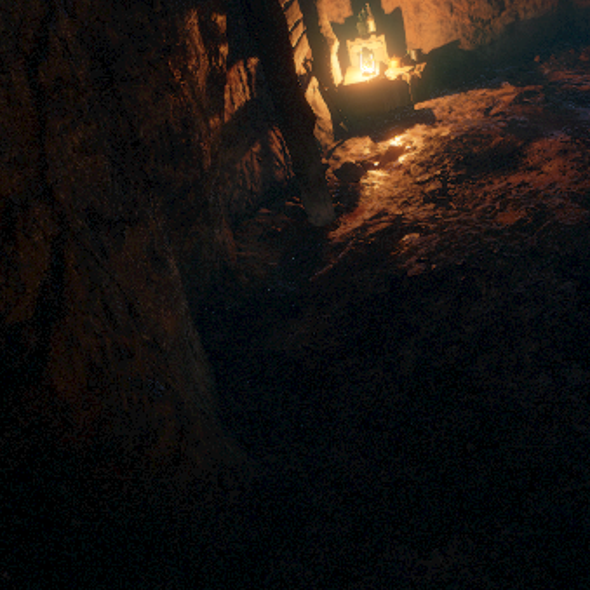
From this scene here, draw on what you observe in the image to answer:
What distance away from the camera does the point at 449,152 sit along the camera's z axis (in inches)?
269

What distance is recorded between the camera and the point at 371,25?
357 inches

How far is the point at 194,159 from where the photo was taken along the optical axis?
504cm

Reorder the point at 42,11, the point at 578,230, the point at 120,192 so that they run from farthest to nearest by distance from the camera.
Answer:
the point at 578,230
the point at 120,192
the point at 42,11

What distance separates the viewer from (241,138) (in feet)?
22.0

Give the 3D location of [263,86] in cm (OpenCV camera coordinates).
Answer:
(-40, -278, 725)

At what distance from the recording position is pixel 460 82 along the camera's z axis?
871 cm

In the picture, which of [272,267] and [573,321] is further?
[272,267]

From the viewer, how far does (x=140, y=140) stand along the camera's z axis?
4.25 metres

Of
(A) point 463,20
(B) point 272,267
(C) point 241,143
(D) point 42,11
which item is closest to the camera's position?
(D) point 42,11

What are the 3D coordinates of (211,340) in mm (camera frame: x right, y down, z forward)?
(-728, 383, 5249)

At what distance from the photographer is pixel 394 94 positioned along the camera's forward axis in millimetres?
8746

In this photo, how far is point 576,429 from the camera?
3.39 metres

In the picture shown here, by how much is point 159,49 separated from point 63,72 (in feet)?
4.23

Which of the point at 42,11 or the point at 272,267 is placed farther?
the point at 272,267

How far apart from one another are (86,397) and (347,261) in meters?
3.31

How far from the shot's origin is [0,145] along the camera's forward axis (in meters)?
2.67

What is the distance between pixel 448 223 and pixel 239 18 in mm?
3662

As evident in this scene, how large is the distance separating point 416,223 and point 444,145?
5.86 ft

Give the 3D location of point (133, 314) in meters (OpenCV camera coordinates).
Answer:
(-0.98, 0.10, 3.63)

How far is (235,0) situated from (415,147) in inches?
114

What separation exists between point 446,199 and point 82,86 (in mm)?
4147
